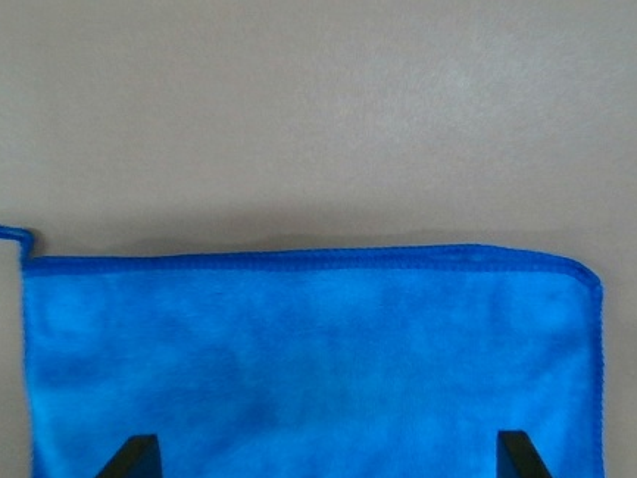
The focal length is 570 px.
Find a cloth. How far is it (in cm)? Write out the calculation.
Pixel: (328, 391)
Endpoints: (25, 378), (600, 401)
Apparent size = √((600 - 25)² + (401 - 378)²) = 575 px
Real size ≈ 27.7 cm
Distance = focal length × real size / apparent size = 570 × 27.7 / 575 = 27.5 cm
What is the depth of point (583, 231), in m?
0.271
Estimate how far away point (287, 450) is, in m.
0.277
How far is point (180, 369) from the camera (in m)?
0.271
